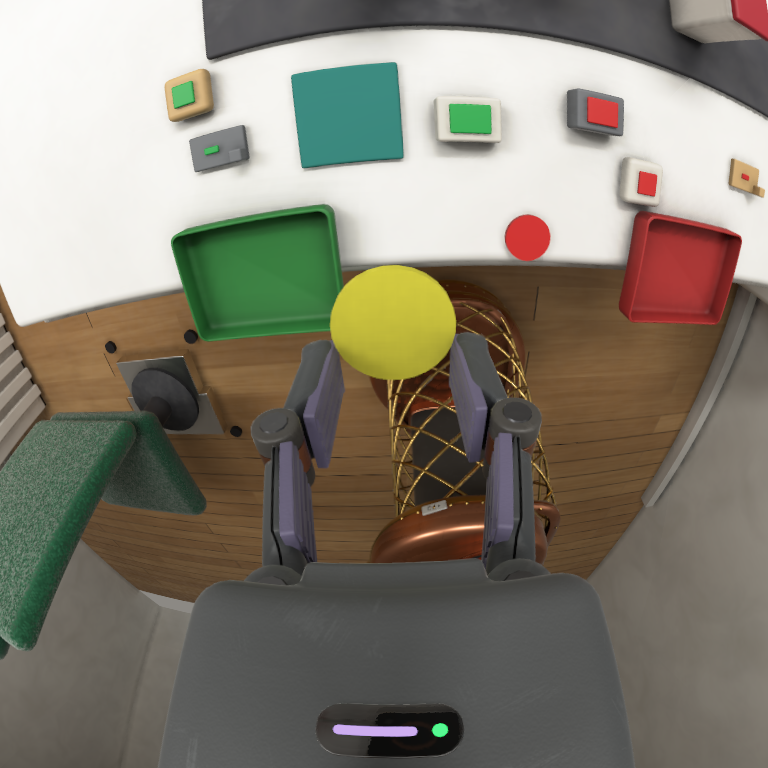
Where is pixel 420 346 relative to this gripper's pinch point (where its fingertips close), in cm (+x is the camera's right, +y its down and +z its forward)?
(0.9, -1.4, 0.2)

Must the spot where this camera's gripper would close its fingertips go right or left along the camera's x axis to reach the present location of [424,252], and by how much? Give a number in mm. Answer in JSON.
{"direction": "right", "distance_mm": 34}

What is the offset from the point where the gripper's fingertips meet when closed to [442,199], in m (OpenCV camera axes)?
(0.048, -0.166, 0.168)

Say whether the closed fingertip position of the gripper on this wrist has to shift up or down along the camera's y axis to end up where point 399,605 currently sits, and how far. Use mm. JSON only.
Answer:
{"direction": "down", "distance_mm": 34}

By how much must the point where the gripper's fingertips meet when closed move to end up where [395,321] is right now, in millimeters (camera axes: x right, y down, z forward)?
(0, -22, -4)

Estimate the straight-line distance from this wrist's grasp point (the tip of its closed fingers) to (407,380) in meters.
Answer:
1.12

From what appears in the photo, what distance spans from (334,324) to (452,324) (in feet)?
0.14

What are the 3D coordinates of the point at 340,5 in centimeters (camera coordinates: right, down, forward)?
(-3.5, -30.8, 18.9)

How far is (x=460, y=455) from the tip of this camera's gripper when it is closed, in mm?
1010

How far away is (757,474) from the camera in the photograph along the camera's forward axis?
43.39 inches

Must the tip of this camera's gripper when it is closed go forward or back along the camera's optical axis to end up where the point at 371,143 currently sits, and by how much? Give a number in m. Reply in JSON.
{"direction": "forward", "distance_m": 0.133}

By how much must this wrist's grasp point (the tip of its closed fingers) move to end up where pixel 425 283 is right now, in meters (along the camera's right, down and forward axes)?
(0.010, -0.034, -0.013)

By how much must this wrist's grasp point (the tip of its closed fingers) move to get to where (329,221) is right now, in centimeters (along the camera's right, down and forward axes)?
(-5.0, -13.7, 15.6)

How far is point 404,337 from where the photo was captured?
136 millimetres

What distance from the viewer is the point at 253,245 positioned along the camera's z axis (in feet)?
1.07

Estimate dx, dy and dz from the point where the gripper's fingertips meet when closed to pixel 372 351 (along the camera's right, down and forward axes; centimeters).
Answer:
(-0.9, -1.2, 0.4)

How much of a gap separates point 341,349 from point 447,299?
0.04 m

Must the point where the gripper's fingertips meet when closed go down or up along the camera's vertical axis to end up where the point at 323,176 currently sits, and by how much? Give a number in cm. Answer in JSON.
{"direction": "up", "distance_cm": 18.4}

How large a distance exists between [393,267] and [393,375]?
44mm

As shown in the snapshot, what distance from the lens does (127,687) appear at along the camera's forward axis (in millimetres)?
2707
